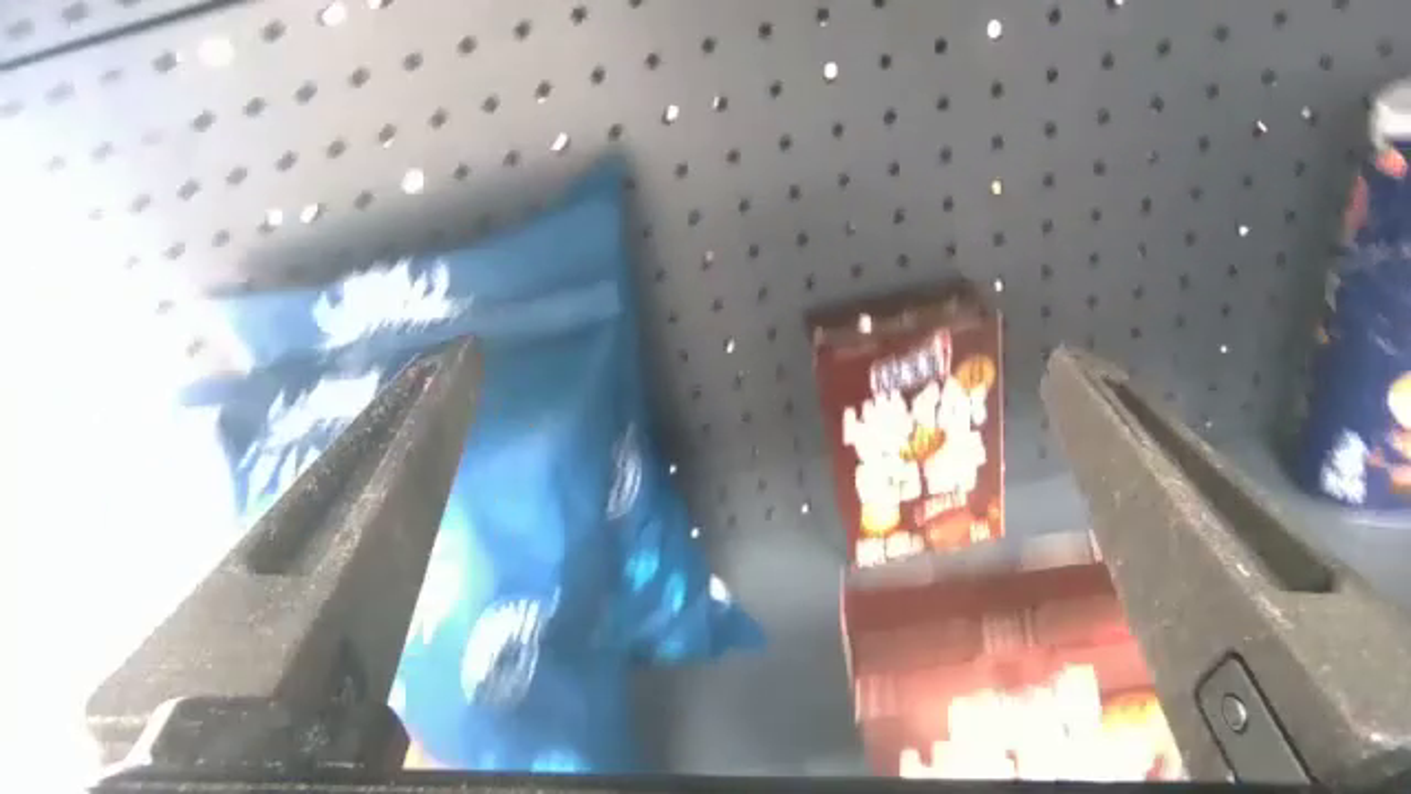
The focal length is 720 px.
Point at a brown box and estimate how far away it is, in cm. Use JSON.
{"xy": [909, 362], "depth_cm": 36.5}
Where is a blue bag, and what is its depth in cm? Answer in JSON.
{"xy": [569, 587], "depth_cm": 28.1}
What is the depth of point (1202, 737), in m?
0.080
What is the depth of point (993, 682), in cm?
20.7
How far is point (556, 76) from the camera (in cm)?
31.7
